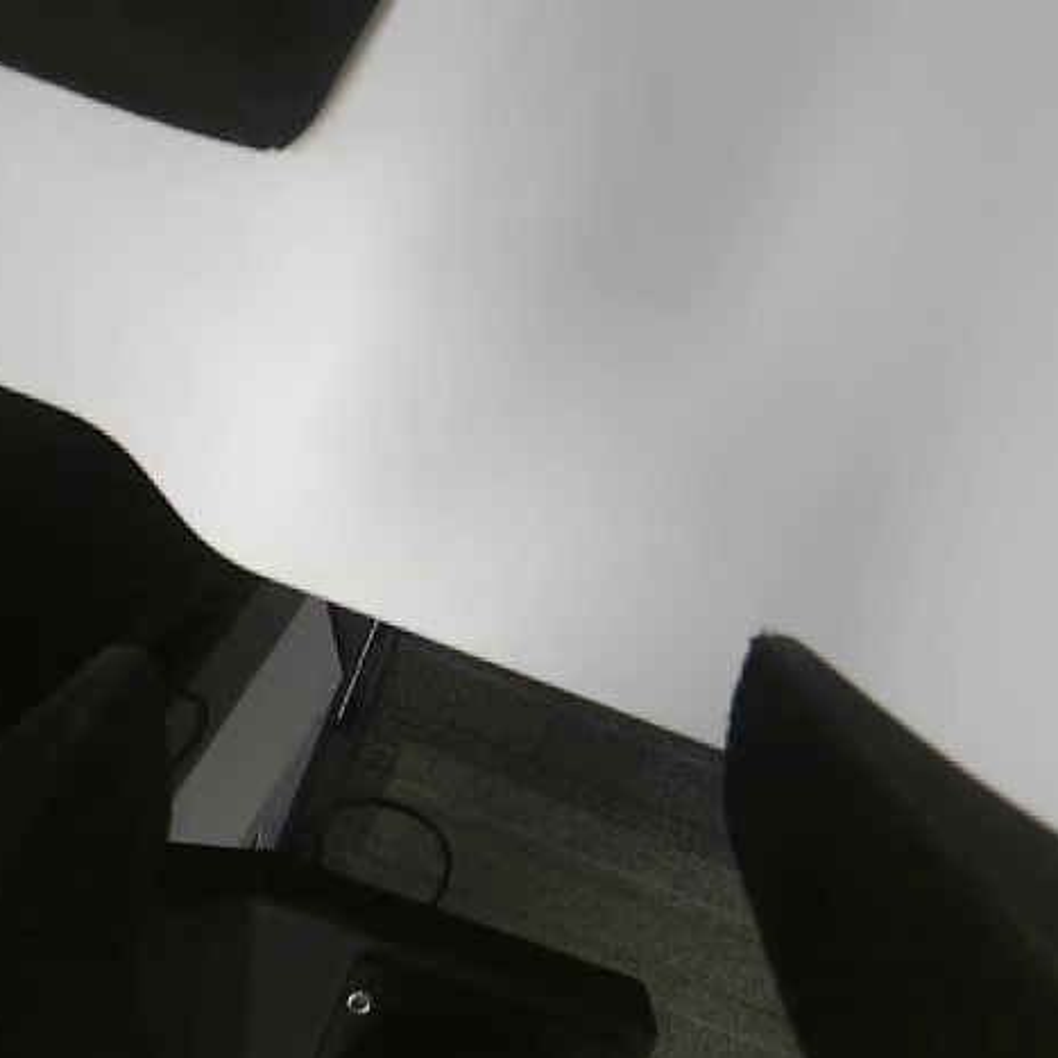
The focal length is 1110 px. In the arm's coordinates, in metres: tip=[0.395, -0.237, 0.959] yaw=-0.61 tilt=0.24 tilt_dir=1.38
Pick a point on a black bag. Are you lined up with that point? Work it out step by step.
Black bag: at (184, 60)
Going straight down, the gripper lands at: (504, 450)
Error right in the image ≈ -0.077 m
Error up in the image ≈ 0.098 m
Image right, in the arm's axes = (cos(yaw), sin(yaw)) = (cos(-0.61), sin(-0.61)) = (0.820, -0.573)
Image up, in the arm's axes = (-sin(yaw), cos(yaw)) = (0.573, 0.820)
Move = error right * image right + error up * image up = -0.077 * (0.820, -0.573) + 0.098 * (0.573, 0.820) = (-0.007, 0.124) m
Goal = tip + move = (0.395, -0.237) + (-0.007, 0.124) = (0.388, -0.113) m
Length of the move = sqrt((-0.007)^2 + 0.124^2) = 0.124 m
Lined up (within 0.02 m)? 0.124 >= 0.02, so no
